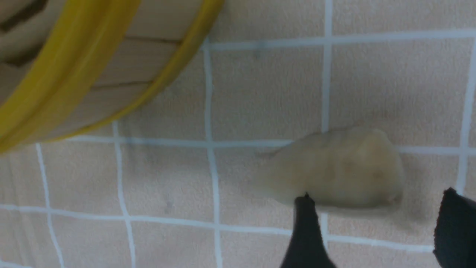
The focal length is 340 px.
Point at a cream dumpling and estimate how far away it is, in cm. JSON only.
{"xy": [334, 169], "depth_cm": 13.2}
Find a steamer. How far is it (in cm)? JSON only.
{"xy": [122, 70], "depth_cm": 10.7}
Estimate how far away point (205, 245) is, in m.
0.164
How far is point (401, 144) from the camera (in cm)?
12.9
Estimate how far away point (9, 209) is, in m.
0.194
